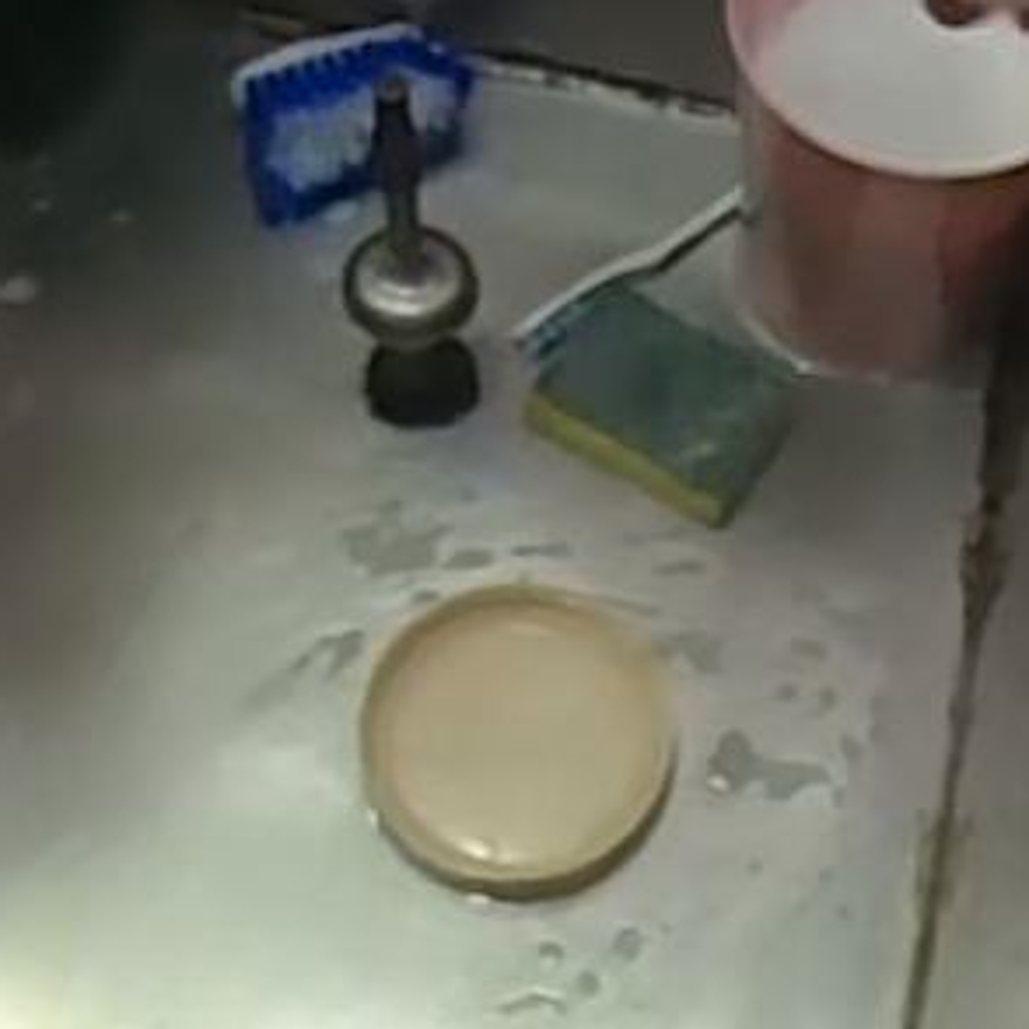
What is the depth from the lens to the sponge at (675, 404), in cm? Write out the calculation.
Opposite edges: (546, 334), (771, 463)
Actual size across the view ≈ 11.2 cm
Apparent size = √((771 − 546)² + (463 − 334)²) = 259 px
Focal length ≈ 2150 px
Distance from the camera = focal length × actual size / apparent size = 2150 × 11.2 / 259 = 93.0 cm
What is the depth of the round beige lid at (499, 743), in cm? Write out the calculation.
Opposite edges: (358, 743), (675, 743)
Actual size across the view ≈ 12.7 cm
Apparent size = 675 − 358 = 317 px
Distance from the camera = focal length × actual size / apparent size = 2150 × 12.7 / 317 = 86.1 cm
